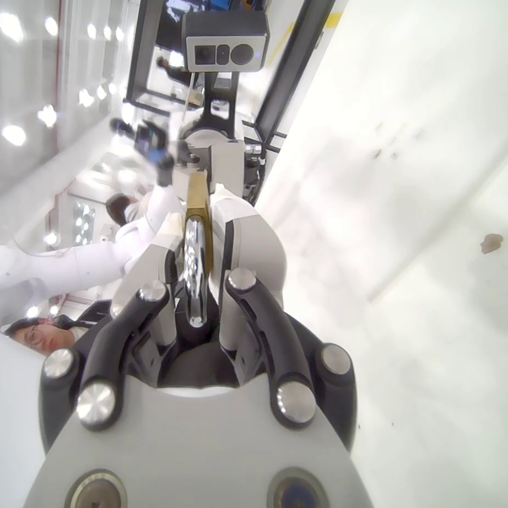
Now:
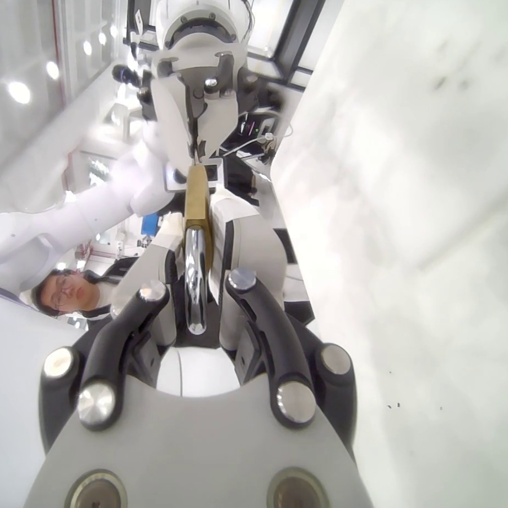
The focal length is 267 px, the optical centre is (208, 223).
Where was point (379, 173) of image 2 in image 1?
[336, 223]
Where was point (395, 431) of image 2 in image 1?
[357, 452]
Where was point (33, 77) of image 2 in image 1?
[30, 122]
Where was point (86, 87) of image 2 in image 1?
[81, 136]
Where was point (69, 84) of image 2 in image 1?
[65, 130]
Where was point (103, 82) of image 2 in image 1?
[98, 132]
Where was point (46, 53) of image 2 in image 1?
[45, 100]
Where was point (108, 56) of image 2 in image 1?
[105, 109]
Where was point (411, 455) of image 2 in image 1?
[371, 473]
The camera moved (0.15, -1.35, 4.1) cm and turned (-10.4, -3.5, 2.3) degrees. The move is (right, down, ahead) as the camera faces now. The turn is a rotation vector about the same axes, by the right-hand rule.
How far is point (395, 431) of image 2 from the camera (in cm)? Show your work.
Match in image 1: (357, 452)
Lens distortion: too large to triangulate
Depth ≈ 19.3 cm
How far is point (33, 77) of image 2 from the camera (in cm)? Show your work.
Match in image 1: (30, 122)
Lens distortion: too large to triangulate
Depth ≈ 427.9 cm
